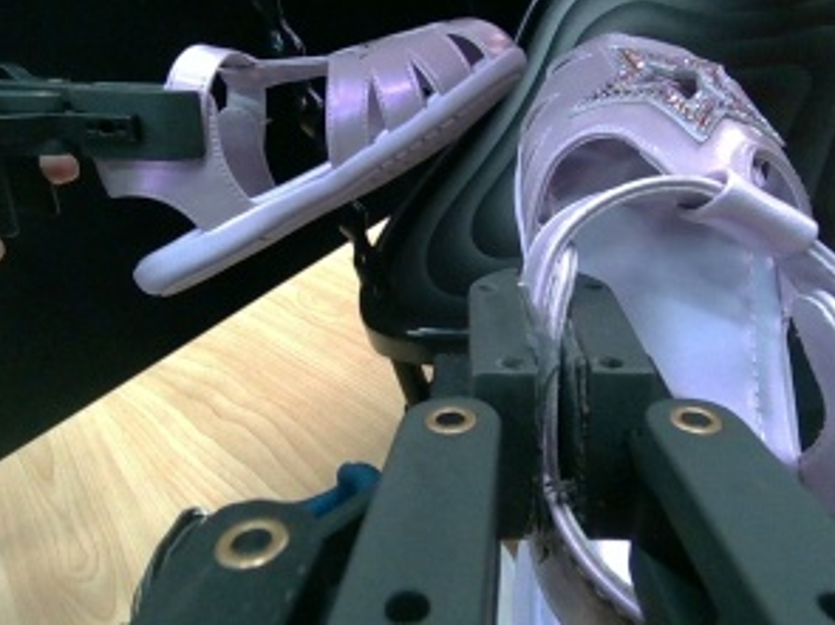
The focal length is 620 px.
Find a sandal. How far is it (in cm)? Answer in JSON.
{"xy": [420, 80], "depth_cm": 22.2}
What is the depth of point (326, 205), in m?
0.231
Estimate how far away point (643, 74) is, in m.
0.135
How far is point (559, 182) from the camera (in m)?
0.135
